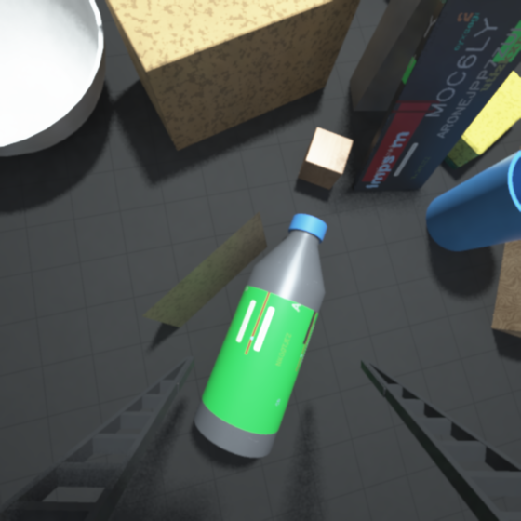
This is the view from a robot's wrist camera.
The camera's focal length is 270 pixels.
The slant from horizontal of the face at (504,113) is 0°.
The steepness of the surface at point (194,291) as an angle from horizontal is 74°.
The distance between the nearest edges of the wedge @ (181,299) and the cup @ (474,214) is 0.163 m.
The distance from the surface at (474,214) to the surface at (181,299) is 0.241 m.
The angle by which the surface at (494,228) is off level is 88°.
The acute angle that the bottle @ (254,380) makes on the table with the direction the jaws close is 70°.
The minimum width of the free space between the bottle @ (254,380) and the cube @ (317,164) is 0.050 m.
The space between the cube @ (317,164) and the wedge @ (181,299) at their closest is 0.071 m.
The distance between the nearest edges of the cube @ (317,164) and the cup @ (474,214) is 0.100 m.
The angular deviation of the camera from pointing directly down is 10°.
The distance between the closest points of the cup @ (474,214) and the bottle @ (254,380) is 0.114 m.
